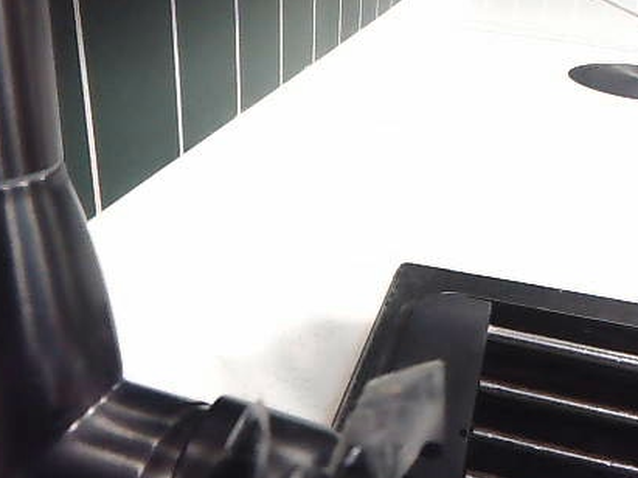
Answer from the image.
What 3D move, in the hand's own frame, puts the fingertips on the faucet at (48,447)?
5.5 centimetres left, 3.9 centimetres down, 3.3 centimetres forward
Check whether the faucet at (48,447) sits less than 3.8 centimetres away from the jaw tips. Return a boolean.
false
